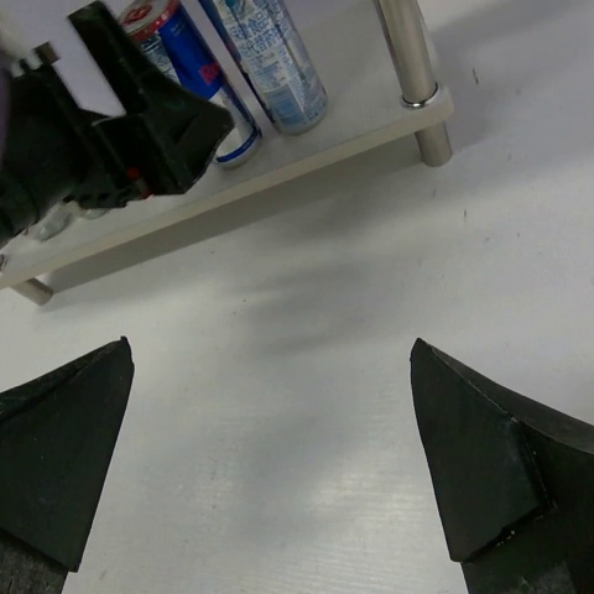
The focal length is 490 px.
<question>Advance the TCP 30 inches along its approach direction: would it remain short of the can at pixel (260, 36)?</question>
<answer>No.</answer>
<question>Identify whether the shelf leg at pixel (401, 17) is left or right of the gripper in the image.</question>
<answer>Right.</answer>
<question>how much left or right till im lined up with the can at pixel (260, 36)</question>
<answer>0.6 inches left.</answer>
<question>Please estimate how far the shelf leg at pixel (401, 17) lies ahead of the gripper tips along its pointing axis.</question>
<answer>9.9 inches.</answer>
